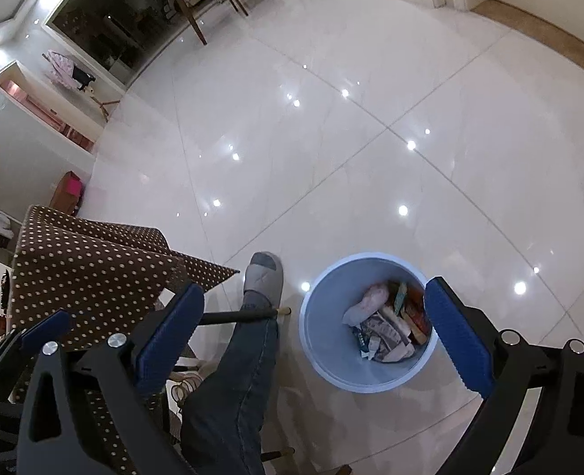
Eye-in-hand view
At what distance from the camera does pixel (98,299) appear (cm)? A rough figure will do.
26 cm
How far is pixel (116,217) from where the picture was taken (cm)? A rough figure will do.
181 cm
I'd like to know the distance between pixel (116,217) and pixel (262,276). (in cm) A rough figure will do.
161 cm
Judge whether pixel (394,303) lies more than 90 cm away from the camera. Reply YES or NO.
NO
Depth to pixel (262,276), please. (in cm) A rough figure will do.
83 cm
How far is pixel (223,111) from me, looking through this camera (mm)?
1474 mm
